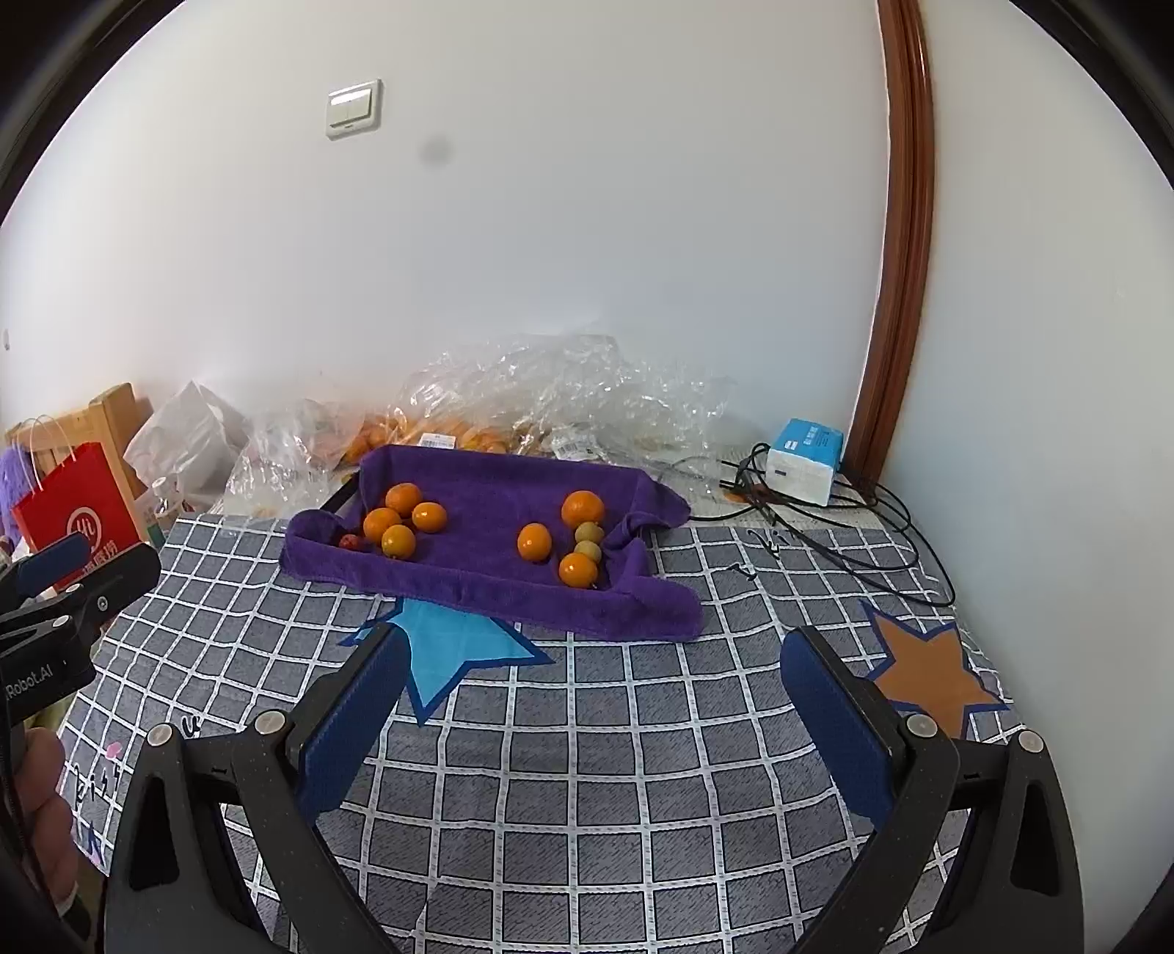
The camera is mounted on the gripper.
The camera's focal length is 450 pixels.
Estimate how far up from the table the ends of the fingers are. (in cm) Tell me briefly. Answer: The tips are 17.6 cm up.
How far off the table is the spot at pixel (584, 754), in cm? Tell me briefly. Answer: Its height is 0.0 cm.
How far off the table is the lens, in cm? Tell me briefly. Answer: It's 27.6 cm up.
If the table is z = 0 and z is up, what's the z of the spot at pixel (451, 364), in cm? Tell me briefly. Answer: Its height is 12.1 cm.
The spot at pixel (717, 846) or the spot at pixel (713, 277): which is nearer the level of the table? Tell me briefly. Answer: The spot at pixel (717, 846) is lower.
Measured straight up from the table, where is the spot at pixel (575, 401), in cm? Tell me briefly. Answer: It's 7.3 cm up.
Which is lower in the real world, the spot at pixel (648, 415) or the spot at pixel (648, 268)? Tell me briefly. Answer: The spot at pixel (648, 415) is lower.
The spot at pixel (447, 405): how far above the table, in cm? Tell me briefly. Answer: Its height is 6.3 cm.
